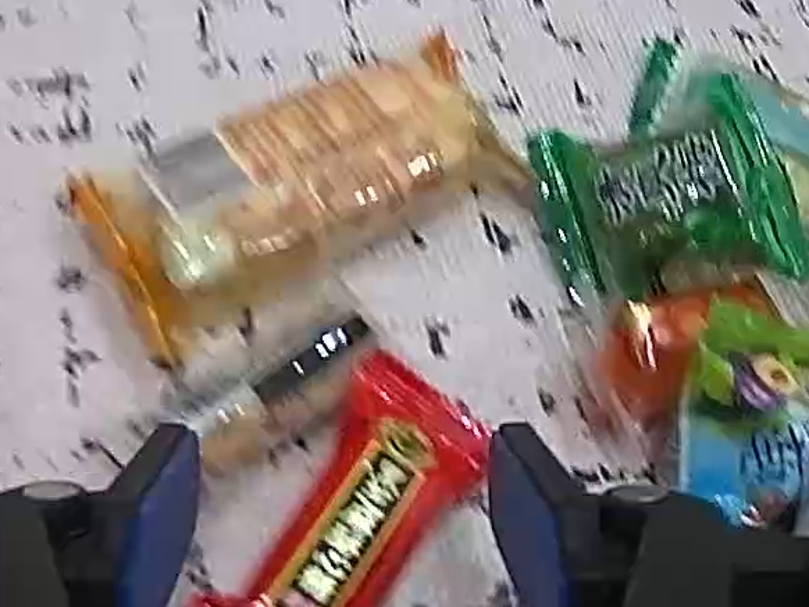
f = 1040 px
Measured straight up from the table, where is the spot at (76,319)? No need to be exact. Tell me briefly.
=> Its height is 0 cm.
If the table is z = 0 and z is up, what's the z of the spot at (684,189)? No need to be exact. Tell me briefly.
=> It's 3 cm up.
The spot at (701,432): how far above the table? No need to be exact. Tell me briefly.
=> It's 2 cm up.
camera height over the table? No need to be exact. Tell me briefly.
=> It's 19 cm up.
